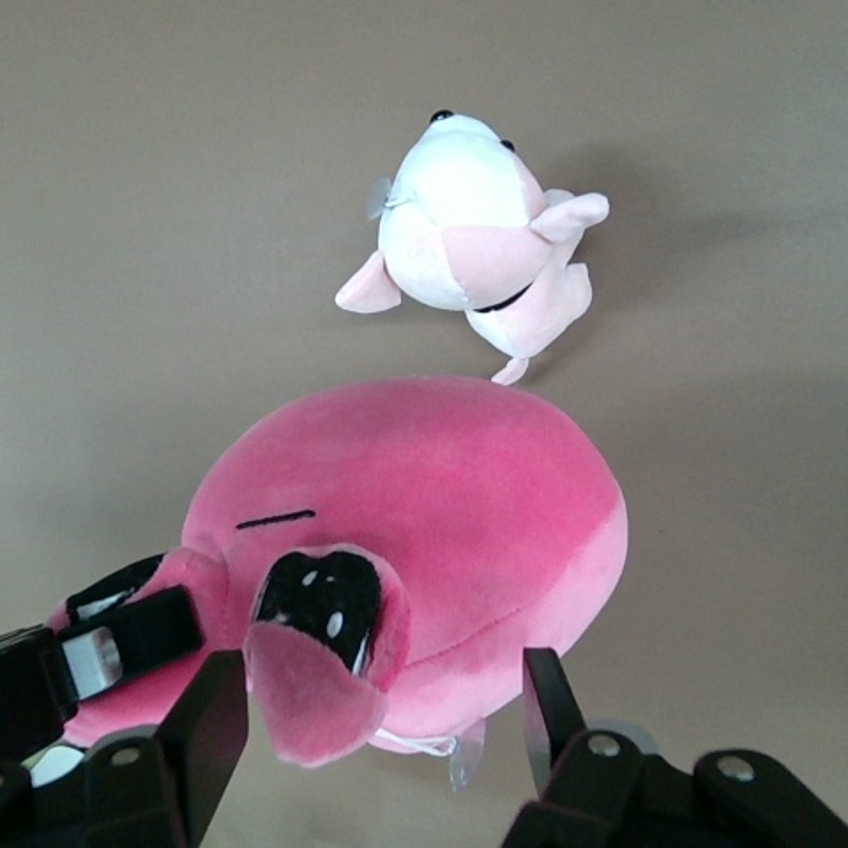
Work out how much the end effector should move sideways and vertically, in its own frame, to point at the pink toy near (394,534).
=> You'd move 0.1 cm right and 2.1 cm up.
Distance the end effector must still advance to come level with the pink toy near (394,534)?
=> 4.9 cm ahead.
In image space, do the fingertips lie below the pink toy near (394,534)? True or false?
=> True.
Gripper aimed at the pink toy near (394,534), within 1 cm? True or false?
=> False
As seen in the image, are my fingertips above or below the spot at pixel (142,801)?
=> The fingertips appear above the spot at pixel (142,801) in the image.
